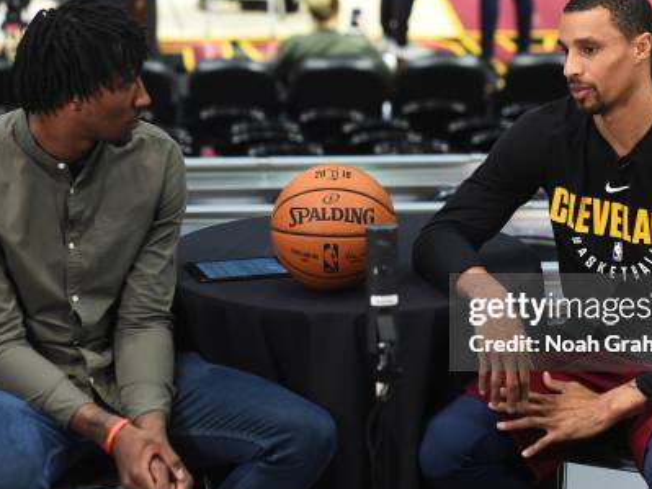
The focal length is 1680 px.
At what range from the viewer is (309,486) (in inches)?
131

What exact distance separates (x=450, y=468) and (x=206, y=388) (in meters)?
0.51

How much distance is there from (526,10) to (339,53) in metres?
2.46

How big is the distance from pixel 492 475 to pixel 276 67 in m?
5.23

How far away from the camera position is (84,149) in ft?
11.1

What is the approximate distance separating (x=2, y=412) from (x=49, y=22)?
0.77m

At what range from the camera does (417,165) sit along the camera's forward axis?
5.75 metres

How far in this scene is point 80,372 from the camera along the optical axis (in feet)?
11.1

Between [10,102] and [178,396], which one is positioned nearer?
[178,396]

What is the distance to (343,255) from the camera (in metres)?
3.41

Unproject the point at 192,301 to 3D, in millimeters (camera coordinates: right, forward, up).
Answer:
(-277, 3484, -118)

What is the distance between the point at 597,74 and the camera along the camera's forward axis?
3361 millimetres

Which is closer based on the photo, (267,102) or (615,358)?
(615,358)

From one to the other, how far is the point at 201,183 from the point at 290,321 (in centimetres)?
230

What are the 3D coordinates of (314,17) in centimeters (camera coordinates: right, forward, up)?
(-6, 854, 116)

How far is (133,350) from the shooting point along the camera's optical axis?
336cm

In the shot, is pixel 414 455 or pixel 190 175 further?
pixel 190 175

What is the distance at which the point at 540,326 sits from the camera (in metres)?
3.59

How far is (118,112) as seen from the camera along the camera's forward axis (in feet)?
10.8

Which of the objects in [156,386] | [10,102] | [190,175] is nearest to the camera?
[156,386]

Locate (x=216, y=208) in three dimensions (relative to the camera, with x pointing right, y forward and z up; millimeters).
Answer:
(-319, 4916, 105)

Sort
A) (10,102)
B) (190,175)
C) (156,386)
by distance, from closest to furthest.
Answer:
(156,386) → (190,175) → (10,102)

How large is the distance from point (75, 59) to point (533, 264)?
110cm
